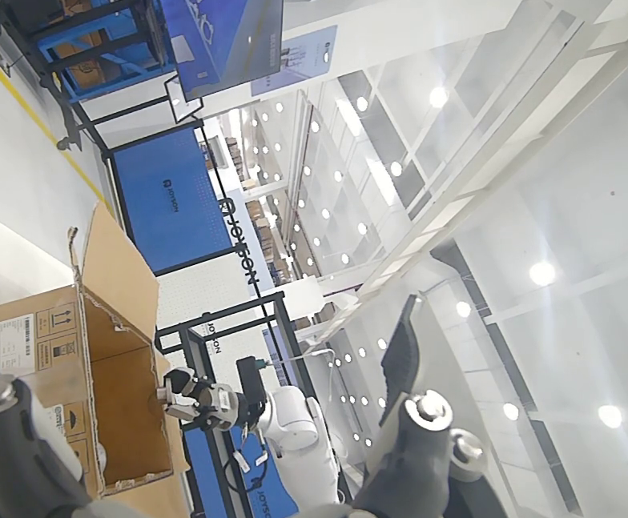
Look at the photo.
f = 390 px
How far does the box near column 122, row 367 lie from the point of view of this shot? No need to be exact. Say it as you would aloud.
Sixty-three centimetres.

Is the surface at column 610, row 469 further back in the scene than the surface at column 121, row 151?
Yes.

Estimate how far from the lens the surface at column 435, row 1 is. No need to be exact. Say it as you would aloud.
Four hundred eleven centimetres.

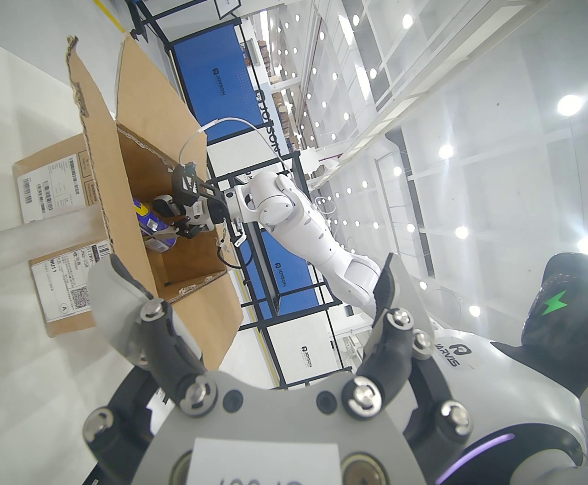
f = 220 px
How far does the surface at column 520, row 279 lie from the point of view of this shot? No need to be exact. Say it as you would aloud.
Two hundred fifty-three centimetres.

Is the surface at column 360, row 329 further back in the scene than the surface at column 194, row 328?
Yes.

Estimate how far from the lens the surface at column 330, row 73 is. No need to be exact. Say it as you would aloud.
Five hundred fifteen centimetres.

